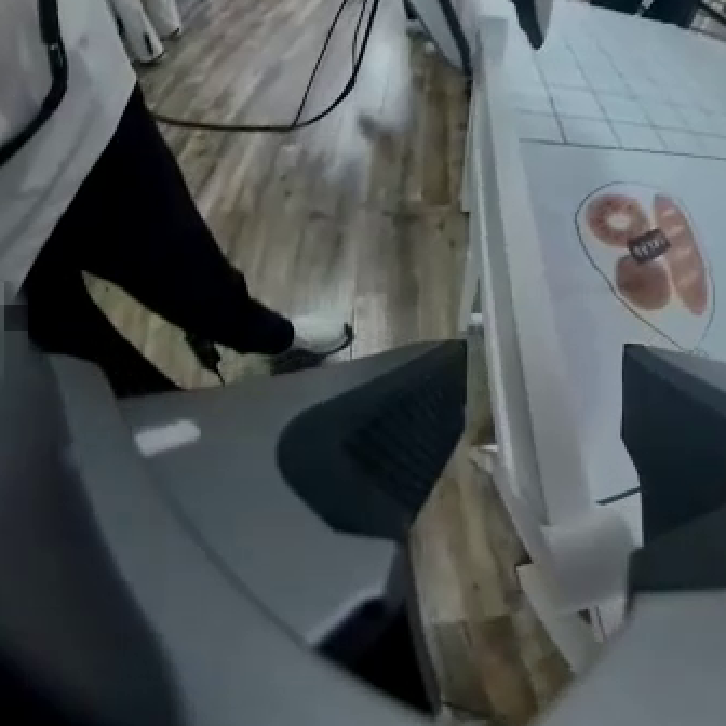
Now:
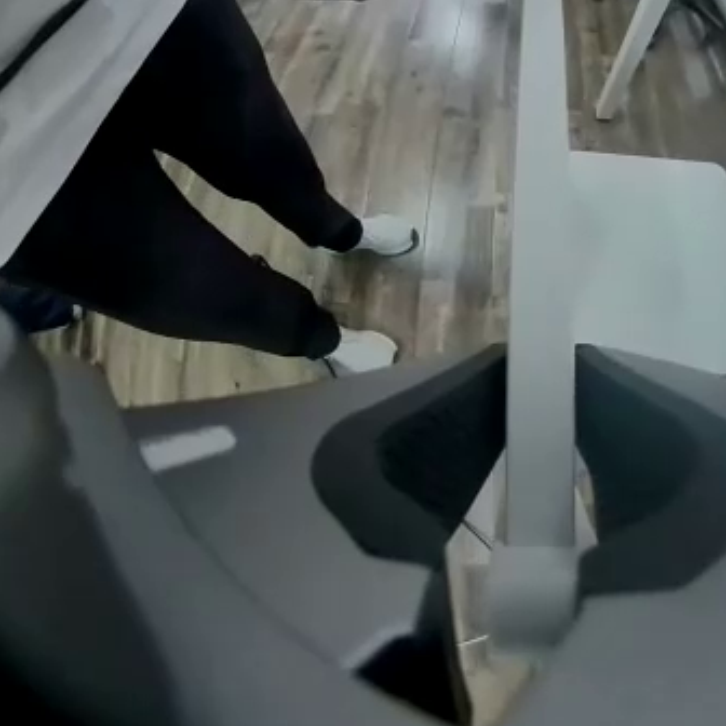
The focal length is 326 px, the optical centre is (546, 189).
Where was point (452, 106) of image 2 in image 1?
[317, 210]
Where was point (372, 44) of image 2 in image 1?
[249, 149]
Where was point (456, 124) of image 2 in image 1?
[320, 227]
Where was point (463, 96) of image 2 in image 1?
[328, 199]
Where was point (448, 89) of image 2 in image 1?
[314, 193]
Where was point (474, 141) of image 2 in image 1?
[336, 244]
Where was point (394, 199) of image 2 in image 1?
hidden
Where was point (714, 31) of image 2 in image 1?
hidden
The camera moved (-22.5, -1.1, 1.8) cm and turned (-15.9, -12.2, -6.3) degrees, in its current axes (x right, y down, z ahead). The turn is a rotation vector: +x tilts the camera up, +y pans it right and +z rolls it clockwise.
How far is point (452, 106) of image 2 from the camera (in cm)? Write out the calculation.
Same point in image 1: (317, 210)
Lens distortion: too large to triangulate
Depth by eye ≈ 108.7 cm
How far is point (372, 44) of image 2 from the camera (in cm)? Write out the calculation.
Same point in image 1: (249, 149)
Lens distortion: too large to triangulate
Depth by eye ≈ 115.3 cm
